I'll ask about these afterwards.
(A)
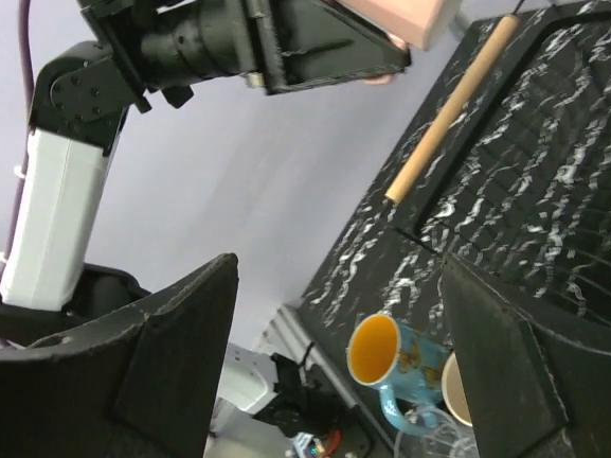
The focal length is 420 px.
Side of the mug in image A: right.
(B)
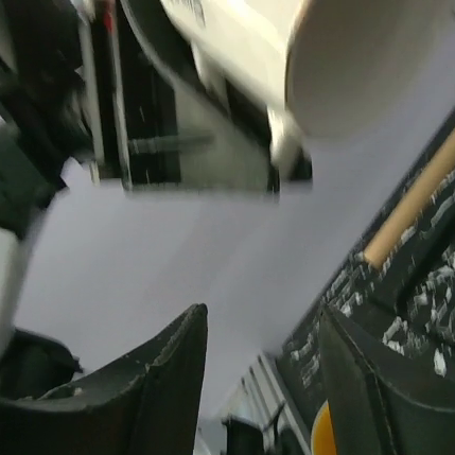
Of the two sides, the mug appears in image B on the right.
